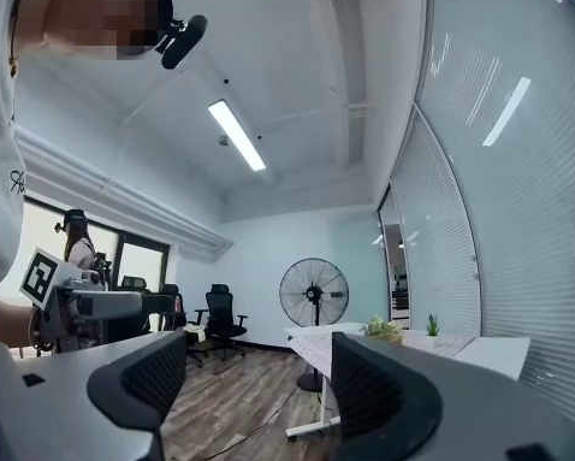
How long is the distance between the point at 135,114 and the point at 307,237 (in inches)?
132.95

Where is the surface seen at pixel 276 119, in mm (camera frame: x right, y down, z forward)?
(-110, -1474, 2249)

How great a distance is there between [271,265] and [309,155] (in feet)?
7.188

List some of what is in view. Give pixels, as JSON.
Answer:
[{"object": "standing fan", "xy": [313, 293]}]

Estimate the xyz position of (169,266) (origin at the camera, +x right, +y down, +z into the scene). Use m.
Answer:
(-2.037, 0.611, 2.680)

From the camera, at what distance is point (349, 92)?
222.2cm

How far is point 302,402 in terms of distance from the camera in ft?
4.286

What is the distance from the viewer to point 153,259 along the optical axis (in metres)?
2.481

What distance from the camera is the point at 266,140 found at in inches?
114.79

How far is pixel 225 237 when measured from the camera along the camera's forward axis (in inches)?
134.67

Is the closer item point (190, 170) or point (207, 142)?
point (207, 142)

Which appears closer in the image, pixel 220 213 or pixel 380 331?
pixel 380 331

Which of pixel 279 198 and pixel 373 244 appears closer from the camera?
pixel 373 244

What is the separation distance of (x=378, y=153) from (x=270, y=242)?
2.304 metres

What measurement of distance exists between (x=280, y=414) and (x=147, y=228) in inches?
113.28

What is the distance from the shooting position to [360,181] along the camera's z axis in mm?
3411

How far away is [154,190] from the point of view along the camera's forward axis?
2238mm

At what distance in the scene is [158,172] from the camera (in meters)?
2.314
